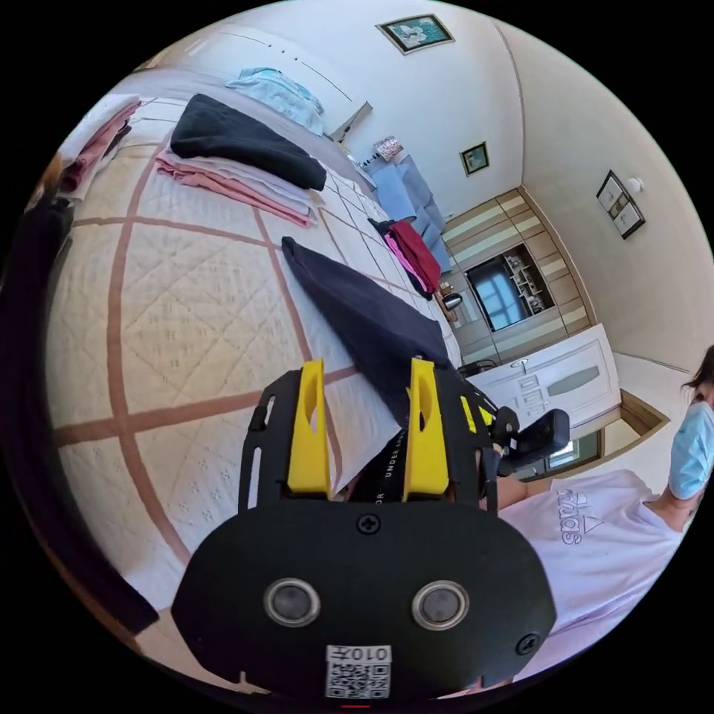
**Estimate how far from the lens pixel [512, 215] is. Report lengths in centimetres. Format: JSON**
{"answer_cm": 254.8}

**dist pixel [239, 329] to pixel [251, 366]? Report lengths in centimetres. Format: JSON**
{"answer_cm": 3.6}

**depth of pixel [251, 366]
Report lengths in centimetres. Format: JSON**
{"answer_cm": 16.7}

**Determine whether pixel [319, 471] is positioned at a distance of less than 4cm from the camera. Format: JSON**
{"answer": false}

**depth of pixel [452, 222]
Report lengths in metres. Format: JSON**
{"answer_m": 3.246}

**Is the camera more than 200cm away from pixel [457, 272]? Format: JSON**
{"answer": true}

